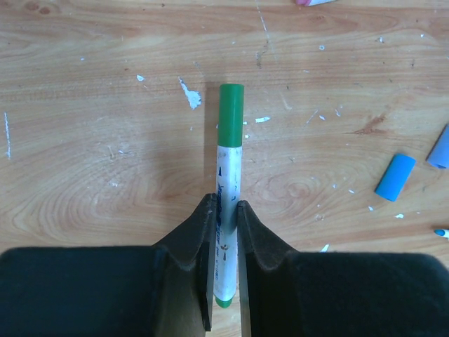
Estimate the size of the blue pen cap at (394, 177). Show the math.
Real size ≈ 3.0 cm
Opposite edges: (384, 197), (407, 156)
Size in pixels = √((407 − 384)² + (197 − 156)²) = 47 px
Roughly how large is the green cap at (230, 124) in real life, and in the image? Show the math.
Real size ≈ 3.0 cm
Opposite edges: (229, 147), (232, 84)
Size in pixels = √((232 − 229)² + (147 − 84)²) = 63 px
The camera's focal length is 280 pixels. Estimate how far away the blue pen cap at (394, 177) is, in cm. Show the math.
Depth = focal length × real size / size in pixels = 280 × 3.0 / 47 = 17.9 cm
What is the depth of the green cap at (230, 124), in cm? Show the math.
Depth = focal length × real size / size in pixels = 280 × 3.0 / 63 = 13.3 cm
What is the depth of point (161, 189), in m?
0.156
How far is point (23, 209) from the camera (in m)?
0.143
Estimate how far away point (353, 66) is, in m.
0.165
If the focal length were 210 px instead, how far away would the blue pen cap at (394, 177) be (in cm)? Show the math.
Depth = focal length × real size / size in pixels = 210 × 3.0 / 47 = 13.4 cm
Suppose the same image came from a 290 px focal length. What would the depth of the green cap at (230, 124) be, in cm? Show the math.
Depth = focal length × real size / size in pixels = 290 × 3.0 / 63 = 13.8 cm
